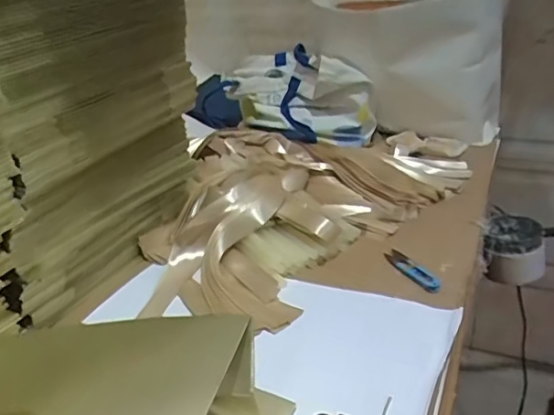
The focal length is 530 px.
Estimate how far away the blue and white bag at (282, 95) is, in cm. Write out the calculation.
Opposite edges: (196, 89), (373, 115)
Physical size ≈ 36.1 cm
Size in the image = √((373 − 196)² + (115 − 89)²) = 179 px
Distance from the camera = focal length × physical size ÷ size in the image = 530 × 36.1 ÷ 179 = 106.9 cm
